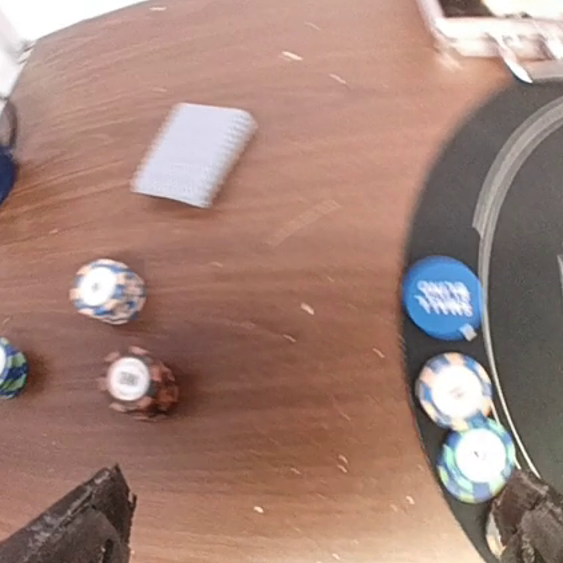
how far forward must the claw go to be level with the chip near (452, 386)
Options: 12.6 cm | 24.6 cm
12.6 cm
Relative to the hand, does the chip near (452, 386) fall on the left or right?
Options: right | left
right
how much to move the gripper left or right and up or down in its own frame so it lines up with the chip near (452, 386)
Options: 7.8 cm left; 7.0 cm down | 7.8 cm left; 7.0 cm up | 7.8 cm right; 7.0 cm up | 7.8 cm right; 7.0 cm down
7.8 cm right; 7.0 cm down
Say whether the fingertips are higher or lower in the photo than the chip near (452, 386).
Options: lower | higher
lower
